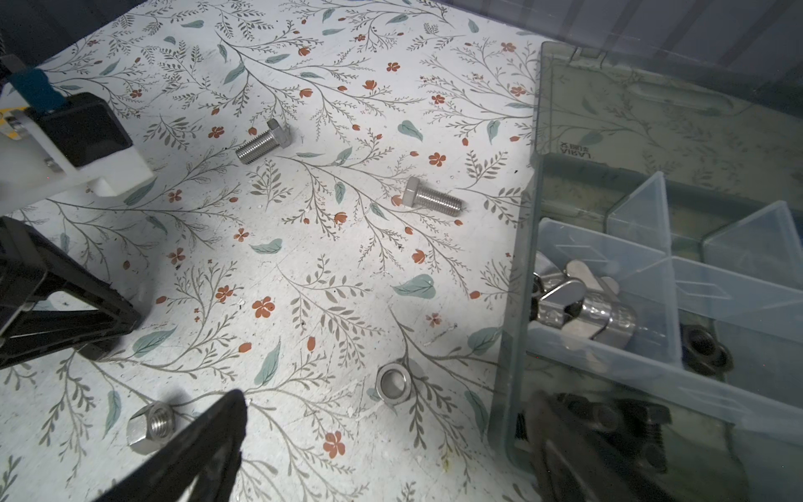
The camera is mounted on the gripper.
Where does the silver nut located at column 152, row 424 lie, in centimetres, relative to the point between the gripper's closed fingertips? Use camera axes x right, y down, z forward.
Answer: [-14.3, 5.3, 7.8]
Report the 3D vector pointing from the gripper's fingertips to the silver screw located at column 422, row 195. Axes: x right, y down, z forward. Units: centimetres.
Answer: [3.1, -8.9, 14.7]
